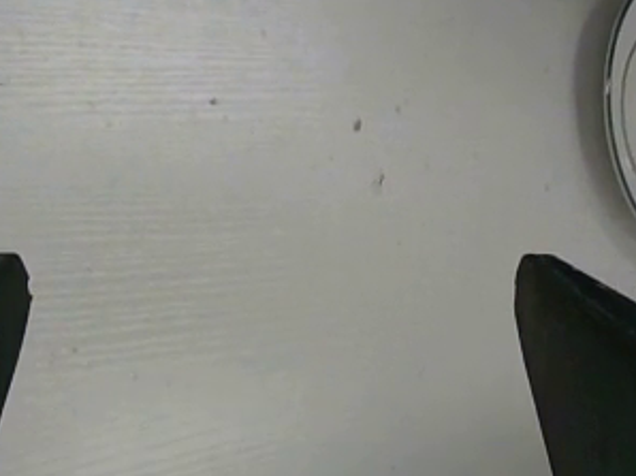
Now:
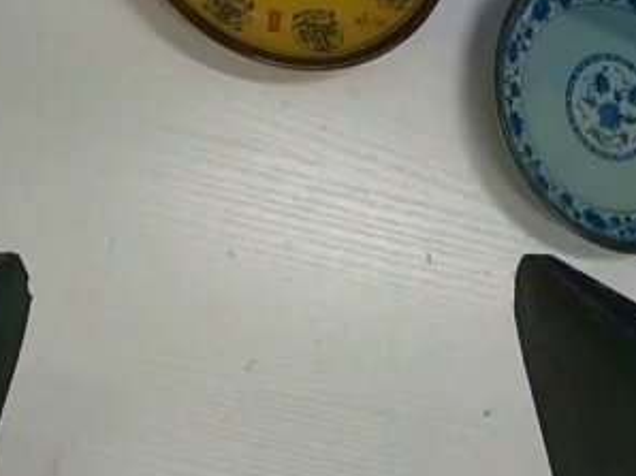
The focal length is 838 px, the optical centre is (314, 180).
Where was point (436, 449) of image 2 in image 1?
[164, 146]
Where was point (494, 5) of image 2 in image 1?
out of view
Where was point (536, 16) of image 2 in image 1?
out of view
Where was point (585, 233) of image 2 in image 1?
out of view
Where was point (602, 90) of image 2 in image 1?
out of view
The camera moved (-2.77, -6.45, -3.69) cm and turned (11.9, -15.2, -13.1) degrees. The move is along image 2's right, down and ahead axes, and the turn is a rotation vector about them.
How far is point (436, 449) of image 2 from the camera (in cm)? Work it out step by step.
Match in image 1: (164, 146)
Lens distortion: small
Without the rotation = (164, 146) rotated by (-11.9, 15.2, 13.1) degrees = (378, 312)
Shift in y = 312 - 449 = -137 px
Pixels from centre = 312 - 180 = 132 px
Depth = (focal length * move down - pixels from centre * move ahead) / shift = (838 * (-6.45) - 132 * (-3.69)) / (-137) = (-5405.1 - (-487.08)) / (-137) = -4918.02 / (-137) = 35.9 cm
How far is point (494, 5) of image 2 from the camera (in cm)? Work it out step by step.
Match in image 1: out of view, so can't triangulate
Depth by eye ~ 39.6 cm
